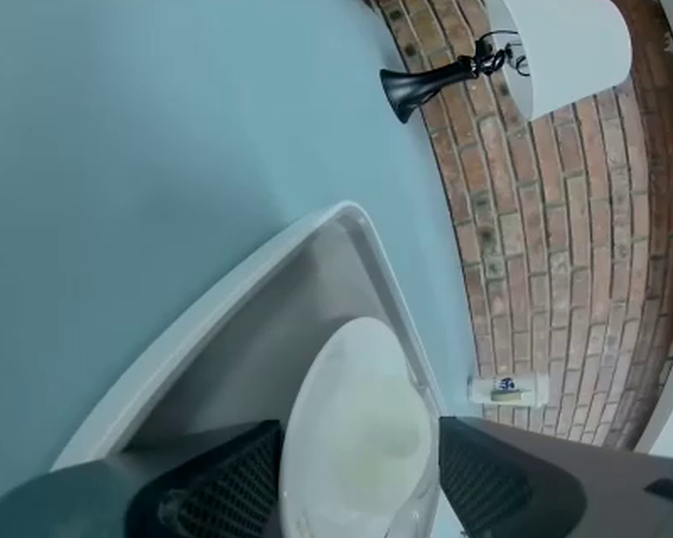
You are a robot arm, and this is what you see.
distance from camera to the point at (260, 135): 142 millimetres
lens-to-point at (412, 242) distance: 333 millimetres
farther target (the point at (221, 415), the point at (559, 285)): the point at (559, 285)
